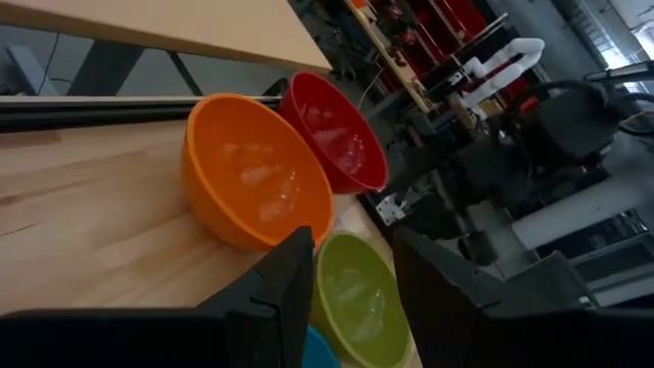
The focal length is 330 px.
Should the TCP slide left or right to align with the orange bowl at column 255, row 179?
left

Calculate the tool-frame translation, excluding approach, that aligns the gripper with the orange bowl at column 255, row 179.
left: 11.7 centimeters / down: 9.6 centimeters

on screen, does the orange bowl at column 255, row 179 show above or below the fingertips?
above

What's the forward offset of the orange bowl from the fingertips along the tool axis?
approximately 35.5 centimeters

